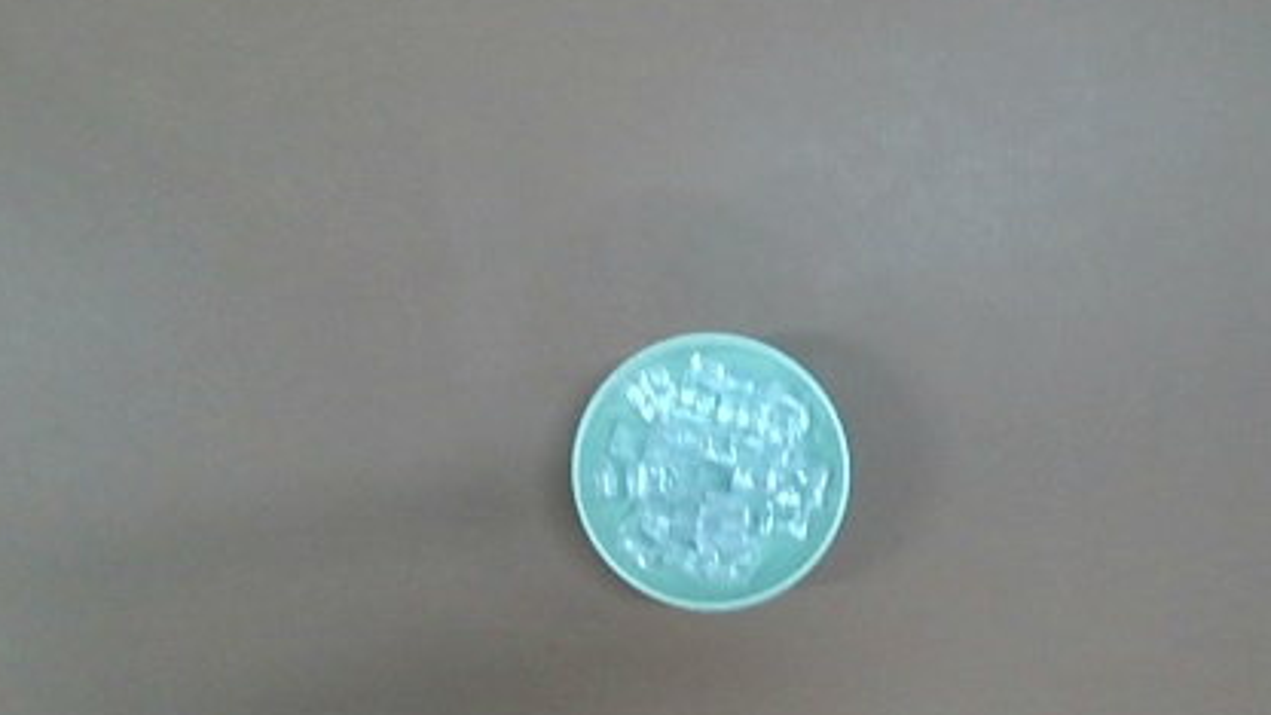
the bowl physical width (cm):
13.7
